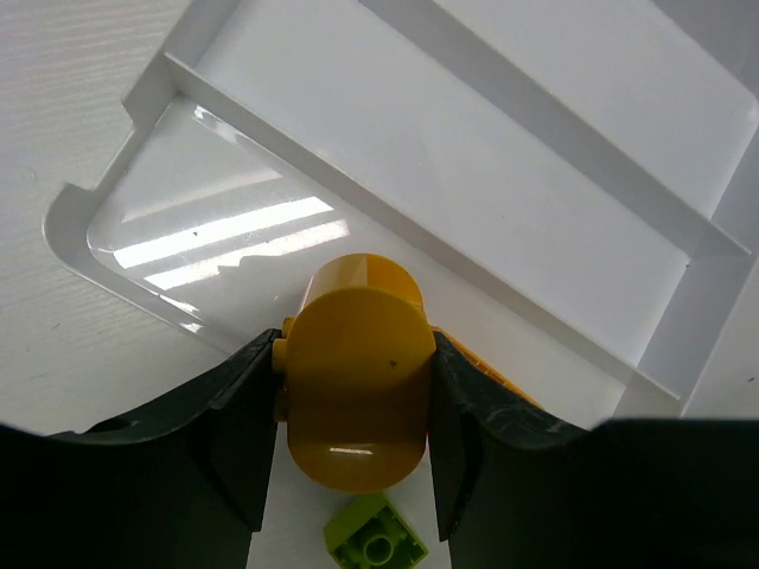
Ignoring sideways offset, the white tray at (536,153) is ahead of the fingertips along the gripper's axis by 11.6 centimetres.
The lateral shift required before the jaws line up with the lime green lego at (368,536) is 0.5 centimetres to the right.
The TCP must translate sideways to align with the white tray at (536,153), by 8.7 centimetres to the right.
